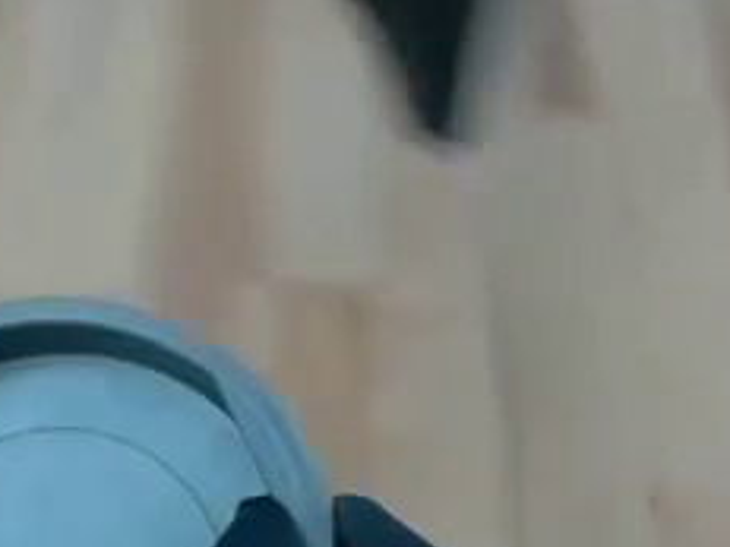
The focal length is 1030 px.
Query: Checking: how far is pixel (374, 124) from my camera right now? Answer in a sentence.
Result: The range from the camera to pixel (374, 124) is 40.3cm.
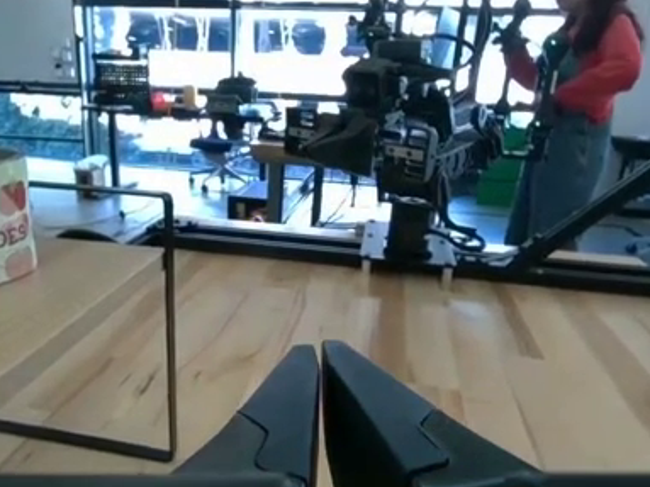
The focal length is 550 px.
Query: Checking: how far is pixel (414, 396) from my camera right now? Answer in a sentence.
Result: The range from the camera to pixel (414, 396) is 7.8cm.
